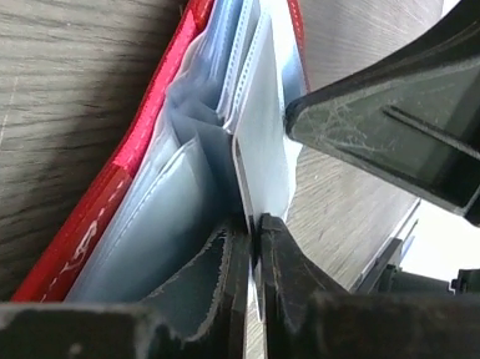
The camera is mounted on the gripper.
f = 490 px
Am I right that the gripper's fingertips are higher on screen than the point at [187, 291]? Yes.
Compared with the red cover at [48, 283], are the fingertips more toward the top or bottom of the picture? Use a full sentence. The fingertips are closer to the top edge than the red cover at [48, 283].
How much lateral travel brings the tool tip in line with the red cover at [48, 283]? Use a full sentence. The TCP must translate sideways to align with the red cover, by 3.9cm left.
